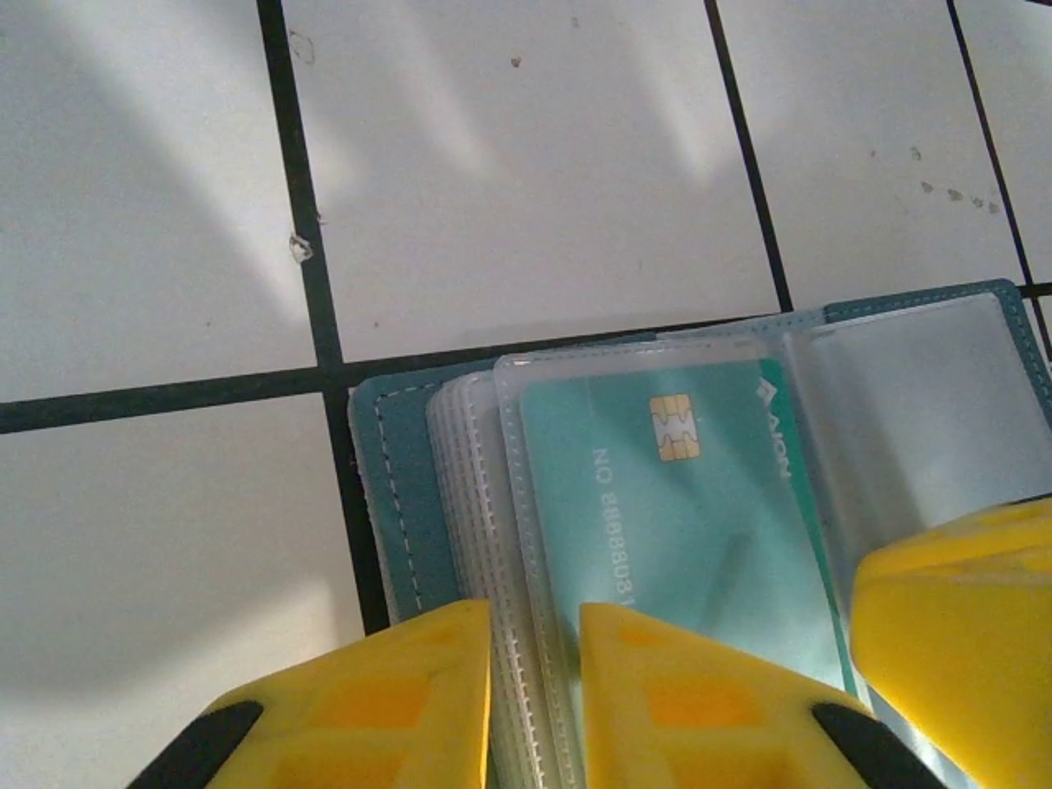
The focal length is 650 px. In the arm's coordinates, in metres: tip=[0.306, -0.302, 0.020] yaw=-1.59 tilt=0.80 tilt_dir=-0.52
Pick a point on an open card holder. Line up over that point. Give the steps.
Open card holder: pixel (400, 493)
Where the gripper would land: (531, 634)
Error right in the picture: about -0.018 m
Error up in the picture: about 0.020 m
Picture right, in the arm's axes = (cos(yaw), sin(yaw)) = (cos(-1.59), sin(-1.59)) = (-0.019, -1.000)
Picture up, in the arm's axes = (-sin(yaw), cos(yaw)) = (1.000, -0.019)
Move = error right * picture right + error up * picture up = -0.018 * (-0.019, -1.000) + 0.020 * (1.000, -0.019) = (0.020, 0.018) m
Target = tip + move = (0.306, -0.302) + (0.020, 0.018) = (0.326, -0.284) m
Distance to move = sqrt(0.020^2 + 0.018^2) = 0.027 m
Lined up before moving (within 0.02 m)? 0.027 >= 0.02, so no
